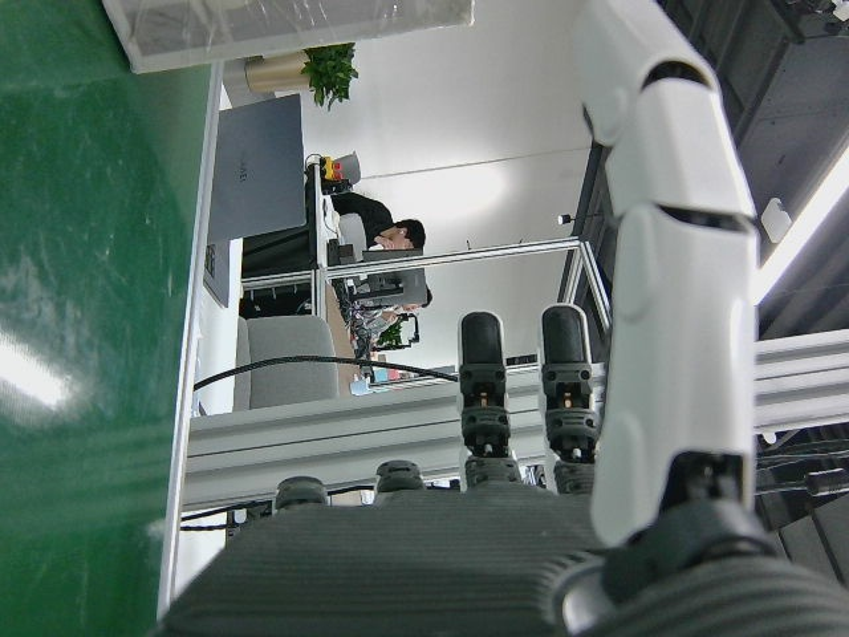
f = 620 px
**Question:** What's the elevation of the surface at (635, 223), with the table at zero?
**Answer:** It's 14.2 cm up.

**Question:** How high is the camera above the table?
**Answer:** It's 11.1 cm up.

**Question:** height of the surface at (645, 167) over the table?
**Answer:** Its height is 14.5 cm.

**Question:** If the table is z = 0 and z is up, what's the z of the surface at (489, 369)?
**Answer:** Its height is 14.0 cm.

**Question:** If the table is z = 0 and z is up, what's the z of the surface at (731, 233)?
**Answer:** Its height is 15.2 cm.

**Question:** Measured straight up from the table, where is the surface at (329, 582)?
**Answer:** It's 9.8 cm up.

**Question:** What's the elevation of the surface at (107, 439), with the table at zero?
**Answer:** It's 0.0 cm up.

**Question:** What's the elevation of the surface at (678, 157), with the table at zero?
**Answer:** It's 14.9 cm up.

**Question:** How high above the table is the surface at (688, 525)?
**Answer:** It's 14.0 cm up.

